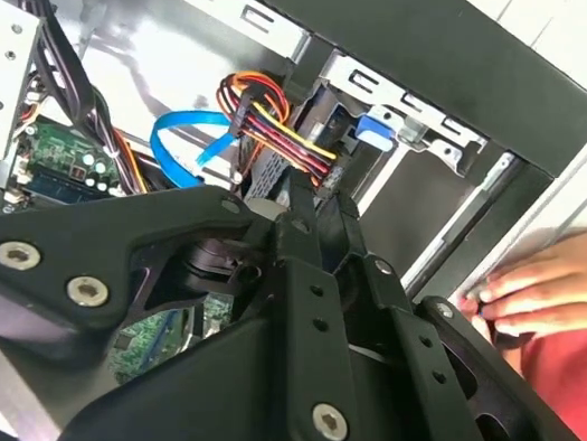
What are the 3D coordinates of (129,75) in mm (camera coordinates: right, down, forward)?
(-120, -106, 323)

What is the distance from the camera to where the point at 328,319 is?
0.275 feet

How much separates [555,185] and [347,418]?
1.437 feet

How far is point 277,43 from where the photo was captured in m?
0.164

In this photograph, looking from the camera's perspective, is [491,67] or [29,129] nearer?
[491,67]

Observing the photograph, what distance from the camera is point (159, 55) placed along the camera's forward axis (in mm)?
318

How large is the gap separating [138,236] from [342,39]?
11.4 cm

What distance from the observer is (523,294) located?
43.0 cm

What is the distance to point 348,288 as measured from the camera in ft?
0.403

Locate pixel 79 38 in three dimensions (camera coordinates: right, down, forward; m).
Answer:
(-0.122, -0.104, 0.251)

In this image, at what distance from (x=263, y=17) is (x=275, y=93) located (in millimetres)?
80

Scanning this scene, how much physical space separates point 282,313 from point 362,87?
121 millimetres

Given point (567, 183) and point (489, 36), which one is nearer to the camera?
point (489, 36)

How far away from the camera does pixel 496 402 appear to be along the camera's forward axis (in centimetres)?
9.7

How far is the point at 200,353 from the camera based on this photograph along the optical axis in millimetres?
73

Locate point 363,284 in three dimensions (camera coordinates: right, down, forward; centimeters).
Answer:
(1.8, 1.7, 11.6)

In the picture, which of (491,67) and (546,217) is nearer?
(491,67)

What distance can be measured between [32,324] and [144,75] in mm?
297

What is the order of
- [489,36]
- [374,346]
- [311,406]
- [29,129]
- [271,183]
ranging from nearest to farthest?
[311,406], [374,346], [489,36], [271,183], [29,129]

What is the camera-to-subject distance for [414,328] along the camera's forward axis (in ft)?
0.312

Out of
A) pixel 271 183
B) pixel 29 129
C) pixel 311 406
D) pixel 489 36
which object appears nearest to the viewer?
pixel 311 406

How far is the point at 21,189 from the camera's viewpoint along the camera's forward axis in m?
0.318
